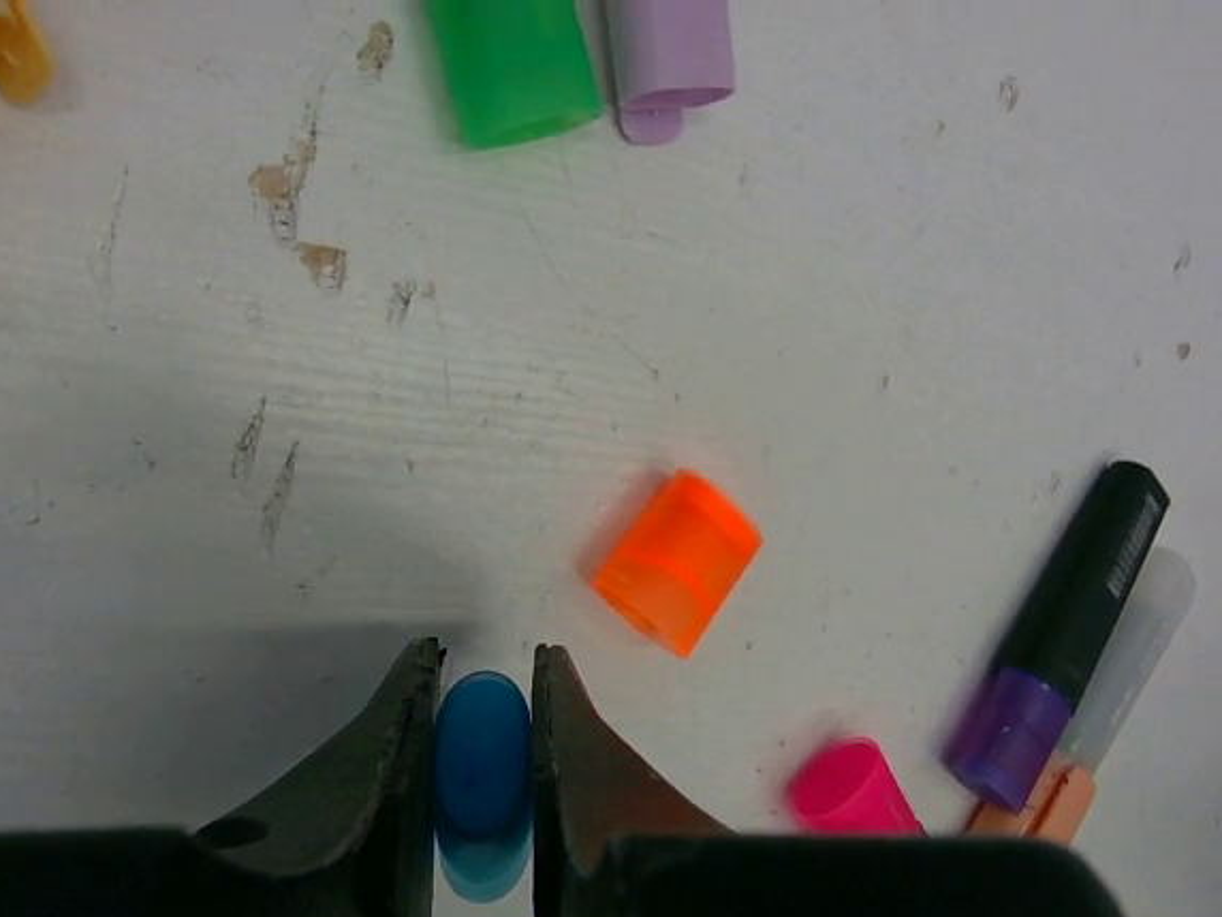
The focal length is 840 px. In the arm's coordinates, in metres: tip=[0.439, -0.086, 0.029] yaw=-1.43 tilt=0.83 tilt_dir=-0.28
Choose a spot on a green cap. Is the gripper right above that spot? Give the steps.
Green cap: at (518, 63)
Going straight down, the gripper lands at: (474, 636)
Gap right in the picture ≈ 0.003 m
Gap up in the picture ≈ 0.103 m
Picture right, in the arm's axes = (cos(yaw), sin(yaw)) = (cos(-1.43), sin(-1.43)) = (0.140, -0.990)
Picture up, in the arm's axes = (-sin(yaw), cos(yaw)) = (0.990, 0.140)
Move = gap right · picture right + gap up · picture up = 0.003 · (0.140, -0.990) + 0.103 · (0.990, 0.140) = (0.102, 0.011) m
New position = tip + move = (0.439, -0.086) + (0.102, 0.011) = (0.541, -0.075) m
Length of the move = √(0.102² + 0.011²) = 0.103 m
Lined up (within 0.02 m)? 0.103 ≥ 0.02, so no
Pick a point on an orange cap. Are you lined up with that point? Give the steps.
Orange cap: at (669, 576)
Going straight down, the gripper lands at: (474, 636)
Gap right in the picture ≈ 0.037 m
Gap up in the picture ≈ 0.012 m
Picture right, in the arm's axes = (cos(yaw), sin(yaw)) = (cos(-1.43), sin(-1.43)) = (0.140, -0.990)
Picture up, in the arm's axes = (-sin(yaw), cos(yaw)) = (0.990, 0.140)
Move = gap right · picture right + gap up · picture up = 0.037 · (0.140, -0.990) + 0.012 · (0.990, 0.140) = (0.017, -0.035) m
New position = tip + move = (0.439, -0.086) + (0.017, -0.035) = (0.456, -0.121) m
Length of the move = √(0.017² + (-0.035)²) = 0.039 m
Lined up (within 0.02 m)? 0.039 ≥ 0.02, so no
